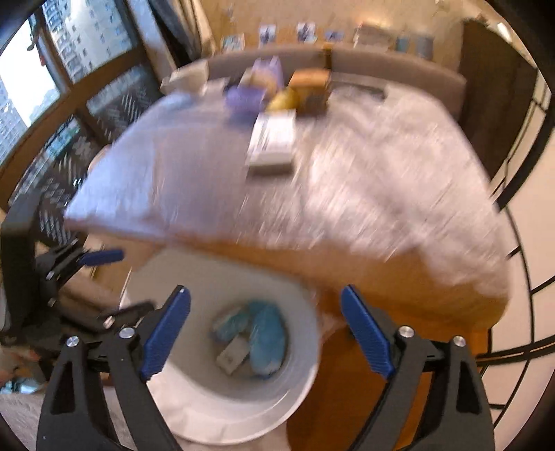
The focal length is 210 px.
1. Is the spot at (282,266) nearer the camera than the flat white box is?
yes
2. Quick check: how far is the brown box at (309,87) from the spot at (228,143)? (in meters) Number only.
0.145
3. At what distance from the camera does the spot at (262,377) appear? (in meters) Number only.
0.352
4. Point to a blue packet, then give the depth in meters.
(268,338), 0.380 m
